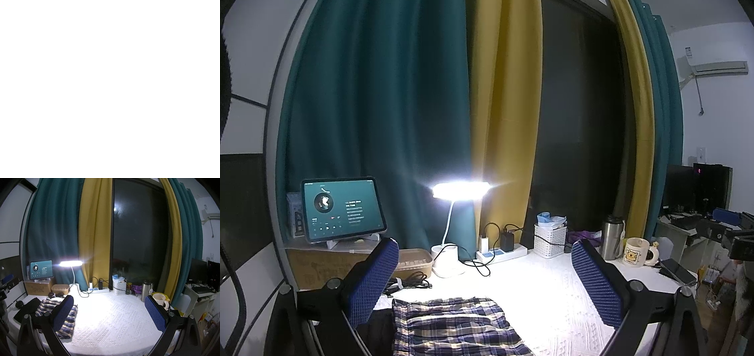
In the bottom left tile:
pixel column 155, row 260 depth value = 0.809 m.
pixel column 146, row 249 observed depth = 0.776 m.
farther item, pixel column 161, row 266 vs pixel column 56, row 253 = Pixel column 161, row 266.
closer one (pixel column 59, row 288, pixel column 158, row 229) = Pixel column 59, row 288.
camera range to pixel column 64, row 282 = 0.712 m.
